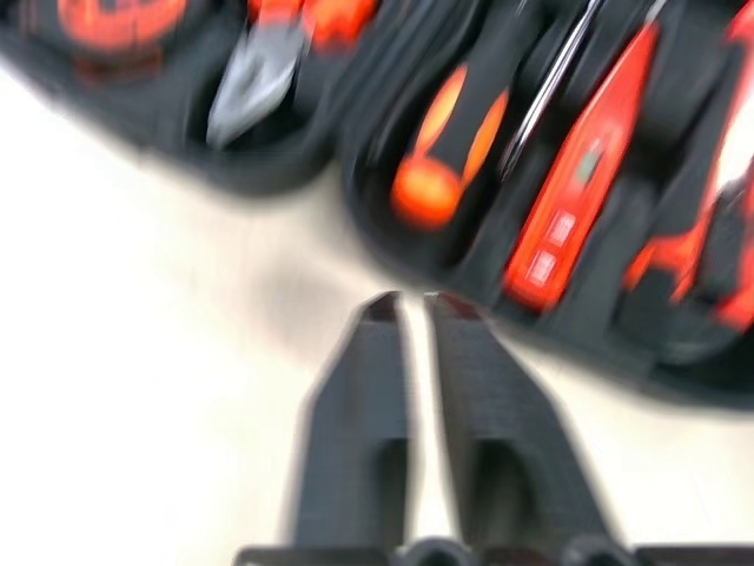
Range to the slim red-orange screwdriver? It's roughly 13.7 centimetres from the lens.
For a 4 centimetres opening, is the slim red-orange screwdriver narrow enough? Yes.
